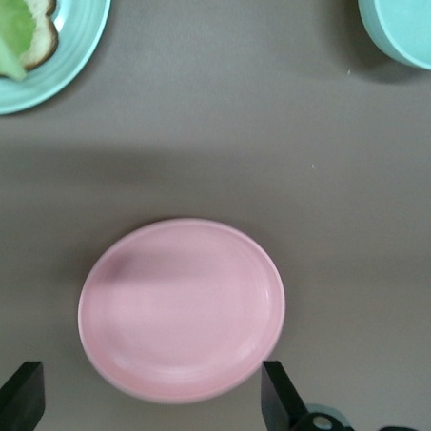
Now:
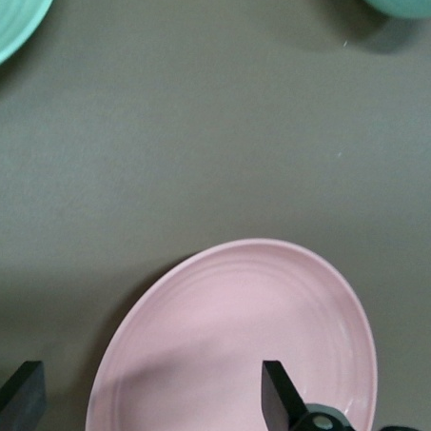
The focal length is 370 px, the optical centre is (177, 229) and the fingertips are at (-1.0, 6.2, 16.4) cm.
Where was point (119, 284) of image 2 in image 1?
[121, 222]
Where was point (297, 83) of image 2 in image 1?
[290, 104]
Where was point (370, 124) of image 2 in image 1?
[351, 145]
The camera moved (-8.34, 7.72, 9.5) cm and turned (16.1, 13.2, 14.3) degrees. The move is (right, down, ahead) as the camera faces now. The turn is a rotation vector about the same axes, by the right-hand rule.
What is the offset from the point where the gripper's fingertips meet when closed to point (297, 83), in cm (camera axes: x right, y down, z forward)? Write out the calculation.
Same point in image 1: (290, 104)
Lens distortion: small
Corrected for the turn = (290, 104) rotated by (-16.1, -13.2, -14.3) degrees = (179, 203)
Shift in y = 203 − 83 = 120 px
Pixels from centre = 203 − 229 = -26 px
Depth = (focal length × move down − pixels from centre × move ahead) / shift = (370 × 7.72 − (-26) × 9.5) / 120 = (2856.4 − (-247)) / 120 = 3103.4 / 120 = 25.9 cm
Right of the camera = (x − centre x) × depth / focal length = (297 − 177) × 25.9 / 370 = 8.4 cm
Down from the camera = (y − centre y) × depth / focal length = (83 − 229) × 25.9 / 370 = -10.2 cm
From the fingertips = (right, down, depth) − fingertips = (8.4, -10.2, 25.9) − (-1.0, 6.2, 16.4) = (9.4, -16.4, 9.5) cm
Would the fingertips close on that exact spot? no
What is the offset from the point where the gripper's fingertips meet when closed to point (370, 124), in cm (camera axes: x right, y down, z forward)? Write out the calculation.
Same point in image 1: (351, 145)
Lens distortion: small
Corrected for the turn = (351, 145) rotated by (-16.1, -13.2, -14.3) degrees = (241, 226)
Shift in x = 241 − 370 = -129 px
Pixels from centre = 241 − 177 = 64 px
Depth = (focal length × move right − pixels from centre × move ahead) / shift = (370 × (-8.34) − 64 × 9.5) / (-129) = (-3085.8 − 608) / (-129) = -3693.8 / (-129) = 28.6 cm
Right of the camera ≈ 15.1 cm
Down from the camera ≈ -8.3 cm
From the fingertips = (right, down, depth) − fingertips = (15.1, -8.3, 28.6) − (-1.0, 6.2, 16.4) = (16.1, -14.5, 12.2) cm
Would the fingertips close on that exact spot? no
